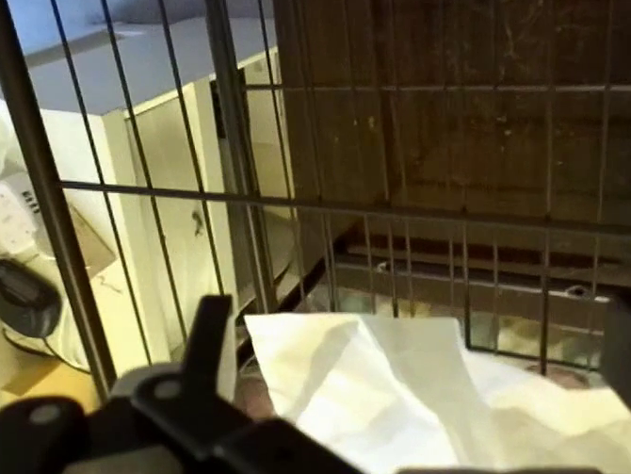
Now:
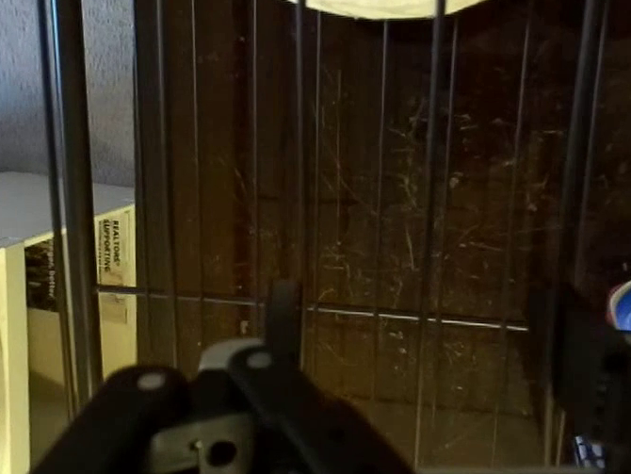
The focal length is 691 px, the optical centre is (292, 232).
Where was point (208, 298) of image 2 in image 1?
[340, 99]
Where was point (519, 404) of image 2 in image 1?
[616, 173]
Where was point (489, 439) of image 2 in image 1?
[589, 206]
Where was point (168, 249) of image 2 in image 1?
[304, 59]
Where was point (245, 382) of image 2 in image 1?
on the gripper
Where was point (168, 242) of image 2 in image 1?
[303, 54]
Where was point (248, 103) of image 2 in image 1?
out of view
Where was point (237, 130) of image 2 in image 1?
out of view
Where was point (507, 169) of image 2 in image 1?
out of view
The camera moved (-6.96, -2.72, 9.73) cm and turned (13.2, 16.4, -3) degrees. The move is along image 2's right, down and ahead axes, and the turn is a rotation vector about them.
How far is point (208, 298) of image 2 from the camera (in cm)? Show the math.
Same point in image 1: (340, 99)
Lens distortion: small
Corrected for the turn = (340, 99) rotated by (-13.2, -16.4, 3) degrees = (143, 257)
Disparity in x = 143 - 208 = -65 px
Pixels from centre = 143 - 292 = -149 px
Depth = (focal length * move right - pixels from centre * move ahead) / disparity = (691 * (-6.96) - (-149) * 9.73) / (-65) = (-4809.36 - (-1449.77)) / (-65) = -3359.59 / (-65) = 51.7 cm
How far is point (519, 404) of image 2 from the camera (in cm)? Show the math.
Same point in image 1: (616, 173)
Lens distortion: small
Corrected for the turn = (616, 173) rotated by (-13.2, -16.4, 3) degrees = (398, 343)
Disparity in x = 398 - 519 = -121 px
Pixels from centre = 398 - 292 = 106 px
Depth = (focal length * move right - pixels from centre * move ahead) / disparity = (691 * (-6.96) - 106 * 9.73) / (-121) = (-4809.36 - 1031.38) / (-121) = -5840.74 / (-121) = 48.3 cm
